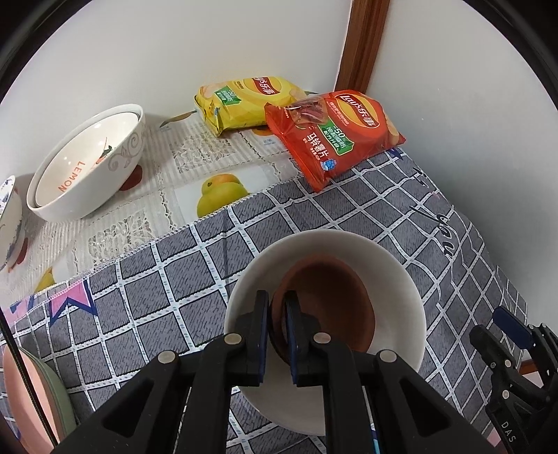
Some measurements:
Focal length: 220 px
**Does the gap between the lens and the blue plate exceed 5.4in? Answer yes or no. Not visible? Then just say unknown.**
unknown

**Find a red chip bag. Give the pixel, then the depth in inches. Not visible? Then just say unknown.**
335,133, 8in

**Point to a larger white bowl, then give the depth in inches. Not visible? Then just say unknown.**
401,279, 5in

**Quick one: how much further out is the point at 425,170 than the point at 370,365 (inches)? Round it.**
~12in

**If you stretched a string from the point at 110,355 straight to the yellow chip bag seen at 244,101, how long would it be (inches)? Round it. Not visible? Then just say unknown.**
~13in

**Q: distance between the brown bowl seen at 331,307 and the point at 175,116 (inches)? Round it. Not visible? Then just say unknown.**
~15in

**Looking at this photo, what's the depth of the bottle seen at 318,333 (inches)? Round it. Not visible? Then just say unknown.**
unknown

